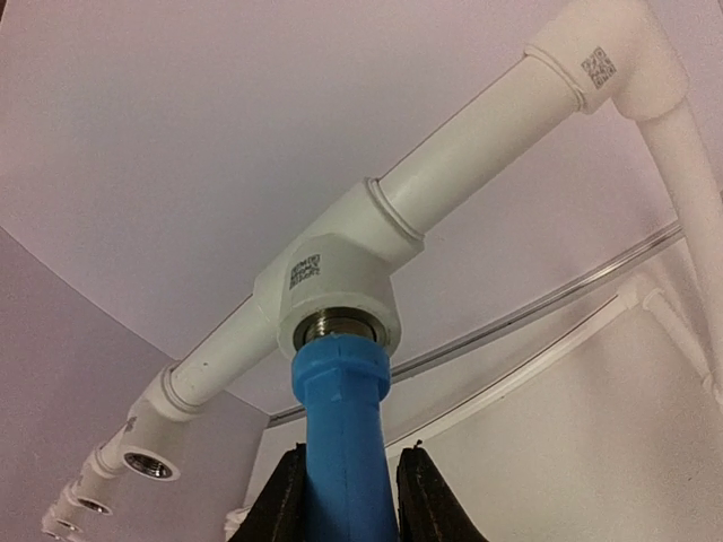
the white tee fitting located at (328, 280) z distance from camera - 0.11 meters
depth reading for the surface at (235, 103) - 0.42 meters
farther item, the surface at (95, 151) vs the surface at (92, 252) - The surface at (92, 252)
shallower of the surface at (237, 295) and the surface at (388, 226) - The surface at (388, 226)
depth at the surface at (534, 311) - 0.53 meters
